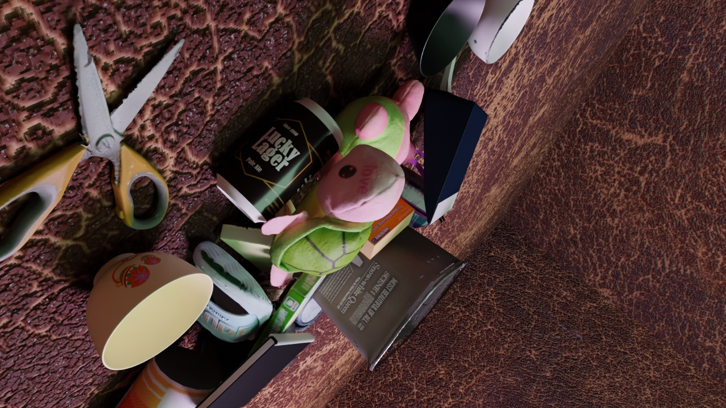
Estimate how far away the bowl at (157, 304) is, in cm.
49.9
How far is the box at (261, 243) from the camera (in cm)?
69.1
